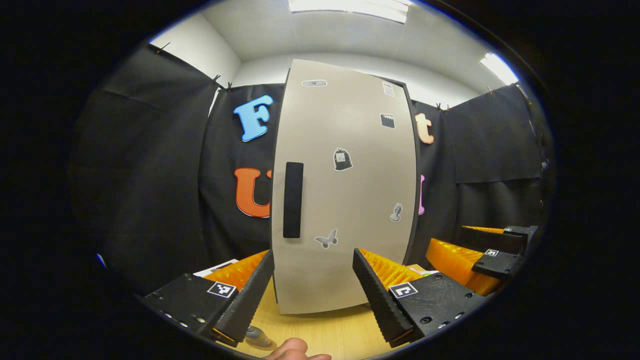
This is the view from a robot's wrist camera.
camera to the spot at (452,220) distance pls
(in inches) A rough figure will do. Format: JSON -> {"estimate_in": 34}
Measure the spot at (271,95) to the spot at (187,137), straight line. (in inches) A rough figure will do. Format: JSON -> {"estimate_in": 23}
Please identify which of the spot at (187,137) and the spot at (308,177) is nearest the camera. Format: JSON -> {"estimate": "spot at (308,177)"}
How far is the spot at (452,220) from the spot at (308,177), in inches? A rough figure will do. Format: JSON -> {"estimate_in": 48}
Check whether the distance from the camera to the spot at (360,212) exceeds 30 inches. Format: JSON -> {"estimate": false}
